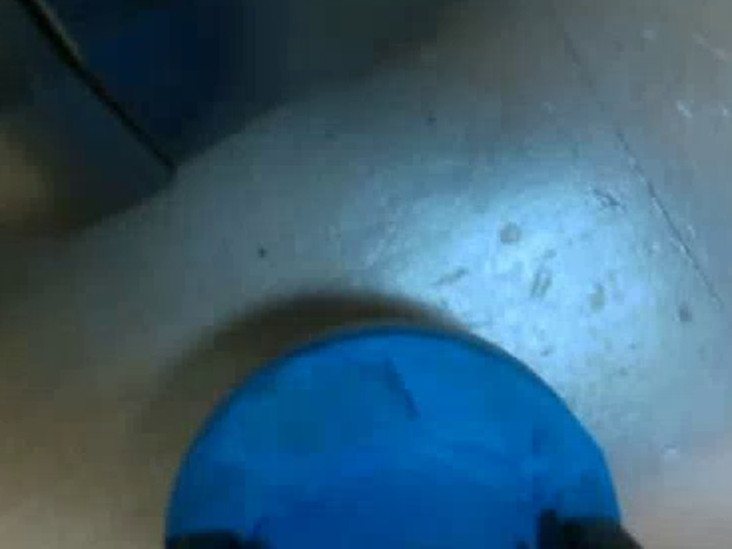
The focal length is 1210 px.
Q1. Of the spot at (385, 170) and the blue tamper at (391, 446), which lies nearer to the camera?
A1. The blue tamper at (391, 446).

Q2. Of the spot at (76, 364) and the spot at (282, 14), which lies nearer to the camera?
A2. The spot at (282, 14).

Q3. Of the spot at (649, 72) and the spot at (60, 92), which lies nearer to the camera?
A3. The spot at (60, 92).

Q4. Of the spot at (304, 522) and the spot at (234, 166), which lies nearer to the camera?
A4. The spot at (304, 522).

